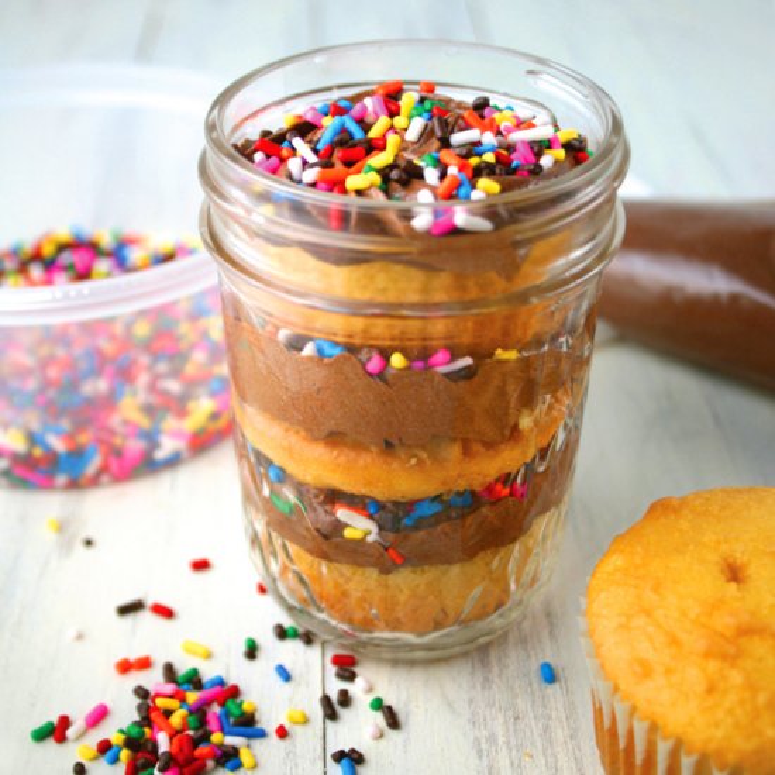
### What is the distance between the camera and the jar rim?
0.274 m

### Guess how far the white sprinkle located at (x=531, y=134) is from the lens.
0.296 m

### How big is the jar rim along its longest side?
0.068 m

